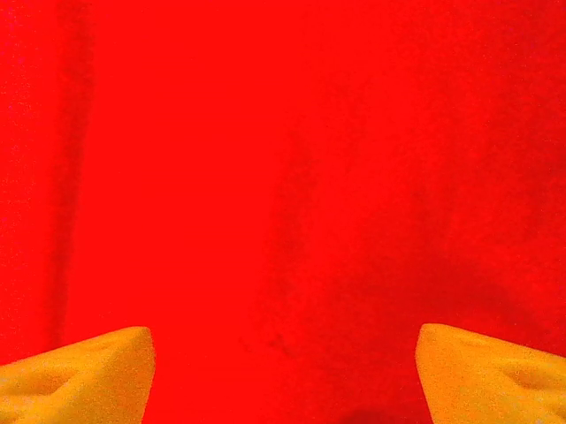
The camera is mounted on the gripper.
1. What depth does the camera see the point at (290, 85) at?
~5.9 inches
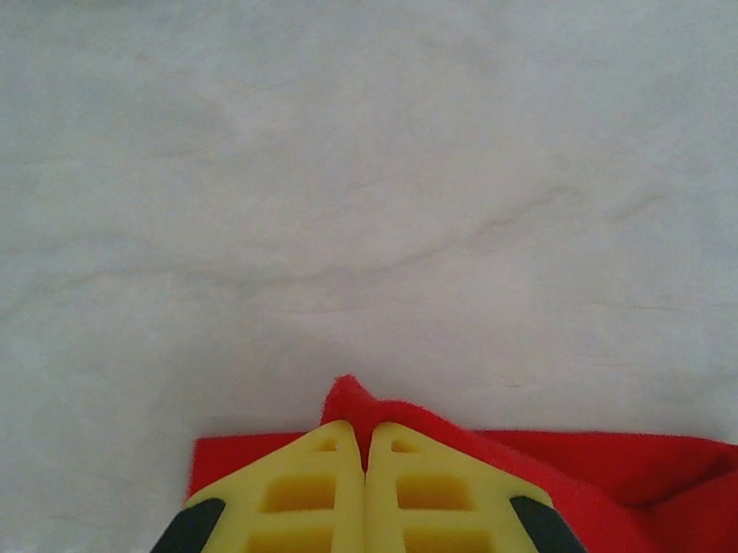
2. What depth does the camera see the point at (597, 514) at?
~8.6 inches
